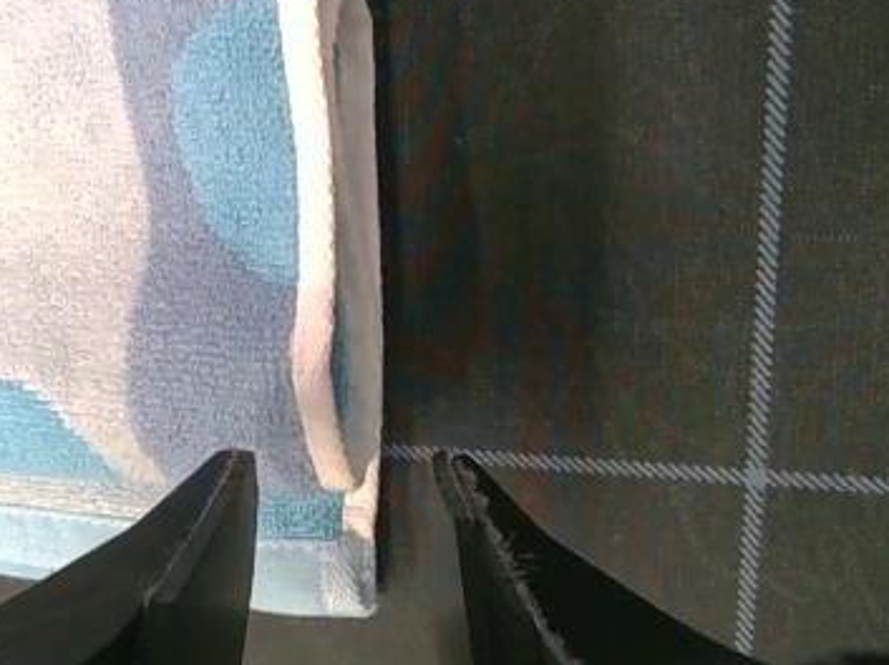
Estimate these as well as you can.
How far left or right should I steer the arm to line up with the light blue polka-dot towel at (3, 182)?
2.4 inches to the left
how far forward must the claw go to be level with the light blue polka-dot towel
About 2.3 inches
